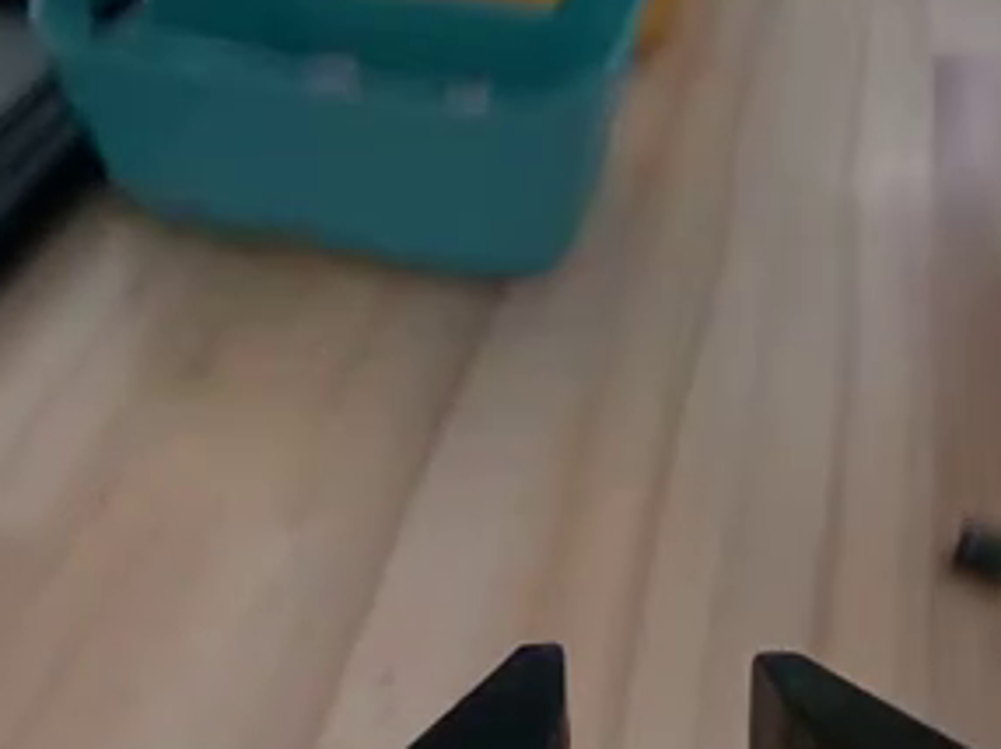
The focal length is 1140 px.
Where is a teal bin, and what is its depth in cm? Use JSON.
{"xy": [369, 117], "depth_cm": 27.4}
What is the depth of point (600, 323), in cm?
30.7
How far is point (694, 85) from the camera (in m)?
0.39
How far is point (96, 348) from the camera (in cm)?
29.1
